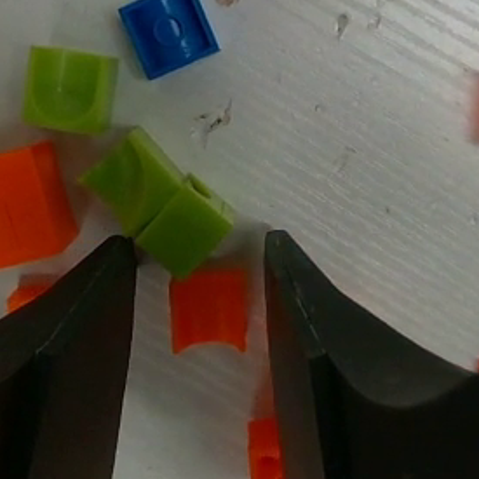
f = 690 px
Input: Measure the width of the green cube located at <183, 223> from the image.
Output: around 1.7 cm
Input: Report the depth value at the green cube located at <183, 223>.
Output: around 13.9 cm
Input: How far back from the lens is the orange cube located at <211, 309>?
Output: around 14.9 cm
